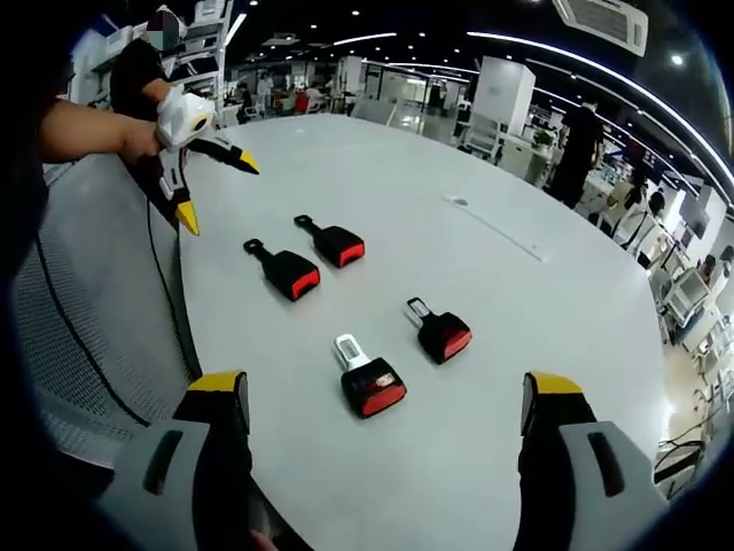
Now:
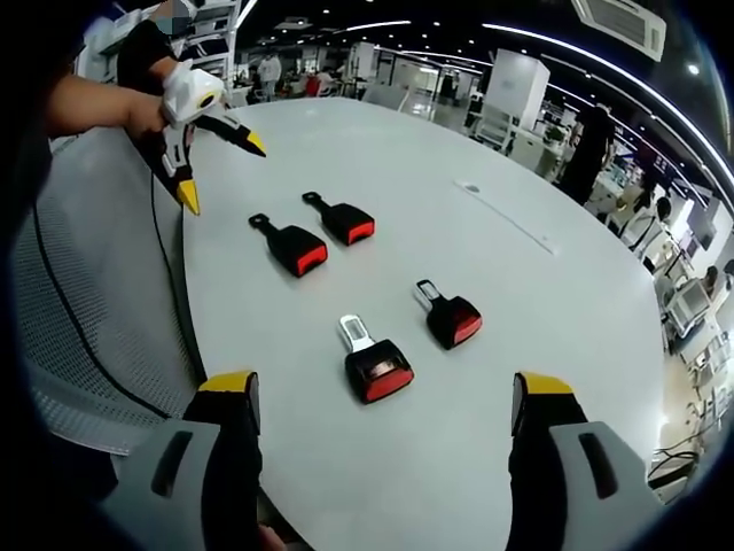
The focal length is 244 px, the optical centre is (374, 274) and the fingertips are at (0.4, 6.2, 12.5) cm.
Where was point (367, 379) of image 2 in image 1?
[363, 395]
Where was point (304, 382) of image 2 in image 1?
[302, 401]
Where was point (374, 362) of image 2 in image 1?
[369, 379]
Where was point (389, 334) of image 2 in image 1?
[381, 352]
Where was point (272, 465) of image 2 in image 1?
[276, 479]
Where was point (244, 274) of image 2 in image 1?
[242, 300]
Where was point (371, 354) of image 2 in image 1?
[365, 371]
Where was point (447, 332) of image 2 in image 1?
[438, 347]
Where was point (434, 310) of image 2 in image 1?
[424, 327]
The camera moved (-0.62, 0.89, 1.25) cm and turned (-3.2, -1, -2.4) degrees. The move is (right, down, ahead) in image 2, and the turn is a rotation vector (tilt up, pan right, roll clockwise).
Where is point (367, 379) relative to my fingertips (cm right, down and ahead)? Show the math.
Same point in image 1: (363, 395)
Lens distortion: small
Corrected for the turn = (363, 395) rotated by (3.2, 1, 2.4) degrees = (363, 378)
Shift in x = 363 - 367 = -4 px, too small to triangulate
Depth by eye: about 19.9 cm
Right of the camera: about -0.6 cm
Down from the camera: about 9.1 cm
From the fingertips = (right, down, depth) - fingertips = (-0.6, 9.1, 19.9) - (0.4, 6.2, 12.5) = (-1.0, 2.9, 7.4) cm
Would the fingertips close on that exact spot? no
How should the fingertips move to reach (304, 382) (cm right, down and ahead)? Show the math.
Same point in image 1: (302, 401)
Lens distortion: too large to triangulate
Depth by eye: about 21.3 cm
Right of the camera: about -6.8 cm
Down from the camera: about 10.5 cm
From the fingertips = (right, down, depth) - fingertips = (-6.8, 10.5, 21.3) - (0.4, 6.2, 12.5) = (-7.2, 4.3, 8.8) cm
Would the fingertips close on that exact spot? no
